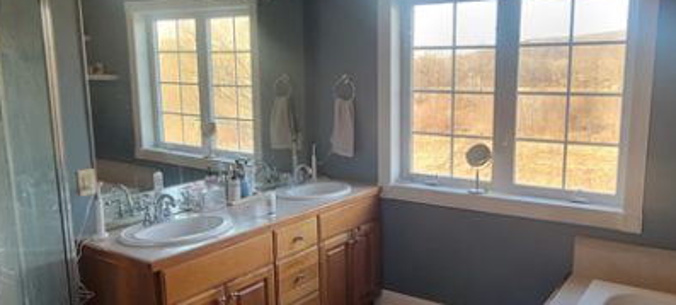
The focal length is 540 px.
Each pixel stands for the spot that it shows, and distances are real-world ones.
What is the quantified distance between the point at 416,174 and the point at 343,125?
0.55 metres

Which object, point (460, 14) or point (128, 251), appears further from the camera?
point (460, 14)

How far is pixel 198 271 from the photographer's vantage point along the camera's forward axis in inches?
90.5

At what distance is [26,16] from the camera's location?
205cm

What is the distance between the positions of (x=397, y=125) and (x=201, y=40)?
121 cm

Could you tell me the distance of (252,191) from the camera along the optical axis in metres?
3.17

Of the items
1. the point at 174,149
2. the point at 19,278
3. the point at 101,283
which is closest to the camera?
the point at 19,278

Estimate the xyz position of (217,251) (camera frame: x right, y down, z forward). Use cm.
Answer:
(-50, 42, 238)

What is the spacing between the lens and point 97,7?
2478 mm

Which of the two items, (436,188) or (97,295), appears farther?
(436,188)

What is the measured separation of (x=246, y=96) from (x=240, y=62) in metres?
0.20

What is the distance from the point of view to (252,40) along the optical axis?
3.17m

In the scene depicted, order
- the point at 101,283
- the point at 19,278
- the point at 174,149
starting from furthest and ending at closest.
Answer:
the point at 174,149 > the point at 101,283 > the point at 19,278

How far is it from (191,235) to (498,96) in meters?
1.73

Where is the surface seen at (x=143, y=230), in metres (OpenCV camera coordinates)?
(-0.84, 0.35, 2.49)

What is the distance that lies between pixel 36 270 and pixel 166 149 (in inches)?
36.1

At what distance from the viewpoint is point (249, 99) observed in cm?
322

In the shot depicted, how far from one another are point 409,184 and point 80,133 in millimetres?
1772

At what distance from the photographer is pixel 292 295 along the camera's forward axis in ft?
9.22

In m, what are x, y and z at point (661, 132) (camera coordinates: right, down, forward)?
(1.52, -0.10, 2.39)

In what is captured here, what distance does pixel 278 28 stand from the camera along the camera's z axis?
334 centimetres

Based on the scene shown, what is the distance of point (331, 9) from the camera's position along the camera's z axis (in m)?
3.44

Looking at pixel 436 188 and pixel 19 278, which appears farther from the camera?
pixel 436 188
